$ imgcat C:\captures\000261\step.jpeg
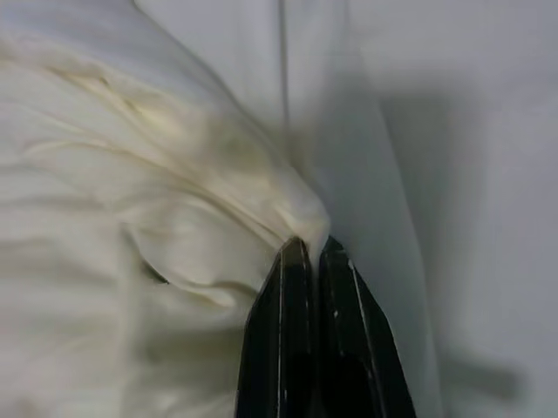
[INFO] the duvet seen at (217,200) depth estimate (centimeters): 10.1
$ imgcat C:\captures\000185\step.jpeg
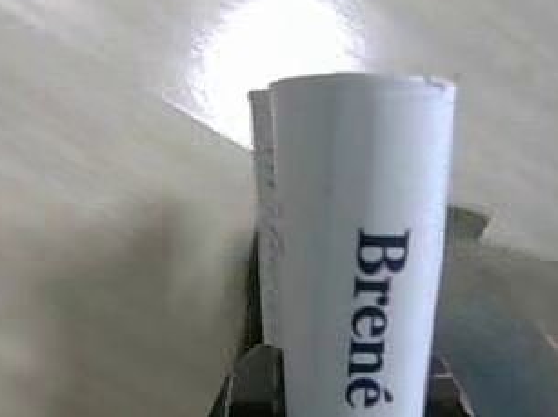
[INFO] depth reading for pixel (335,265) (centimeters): 6.5
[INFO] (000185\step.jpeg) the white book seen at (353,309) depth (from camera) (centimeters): 6.5
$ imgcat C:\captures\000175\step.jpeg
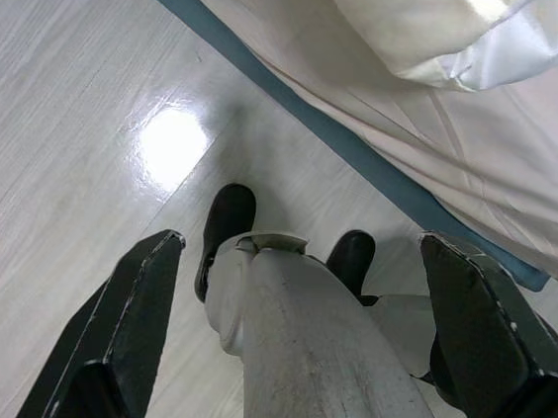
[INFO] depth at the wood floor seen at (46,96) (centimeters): 56.8
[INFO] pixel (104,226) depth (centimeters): 59.7
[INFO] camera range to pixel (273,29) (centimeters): 35.0
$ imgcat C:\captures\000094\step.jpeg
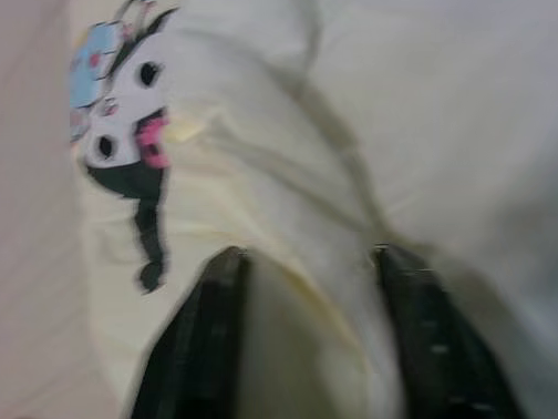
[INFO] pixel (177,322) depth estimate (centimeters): 7.9
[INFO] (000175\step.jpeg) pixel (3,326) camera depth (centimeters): 59.3
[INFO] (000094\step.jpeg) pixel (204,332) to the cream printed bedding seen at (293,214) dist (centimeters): 3.6
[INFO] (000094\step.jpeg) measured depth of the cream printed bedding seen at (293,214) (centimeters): 10.2
